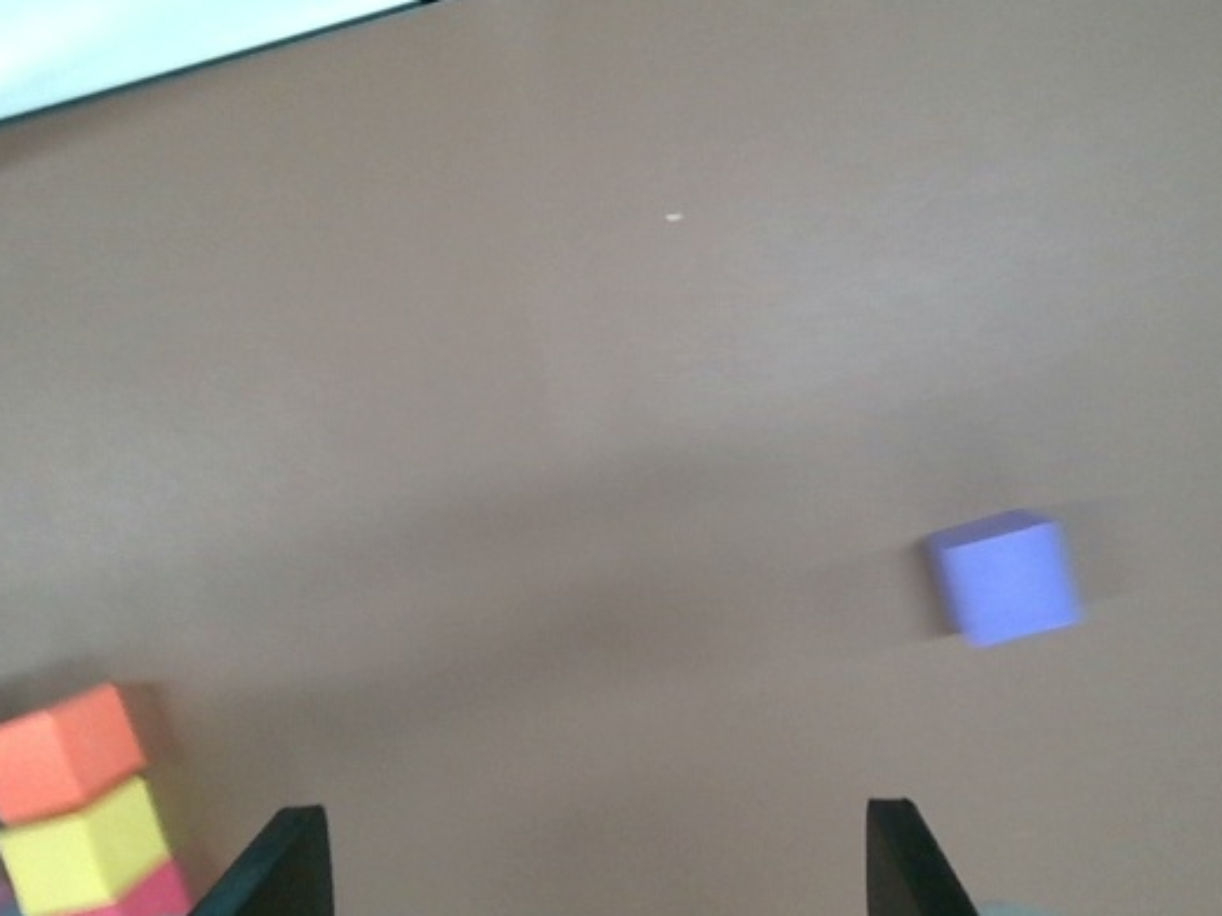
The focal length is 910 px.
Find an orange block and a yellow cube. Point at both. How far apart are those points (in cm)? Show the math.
Orange block: pixel (55, 759), depth ≈ 56.9 cm
Yellow cube: pixel (76, 860), depth ≈ 57.9 cm
Gap across the image ≈ 6.8 cm
Depth gap = 57.9 - 56.9 = 1.0 cm
Total distance = √(gap across the image² + depth gap²) = √(6.8² + 1.0²) = 6.9 cm
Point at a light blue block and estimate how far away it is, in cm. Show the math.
Position in the image: (1001, 566)
Edges: (942, 596), (1068, 559)
Size in the image = √((1068 - 942)² + (596 - 559)²) = 131 px
Physical size ≈ 7.3 cm
Depth = focal length × physical size / size in the image = 910 × 7.3 / 131 = 50.7 cm
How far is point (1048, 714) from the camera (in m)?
0.577
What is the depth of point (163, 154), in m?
0.591
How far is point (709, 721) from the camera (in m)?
0.596
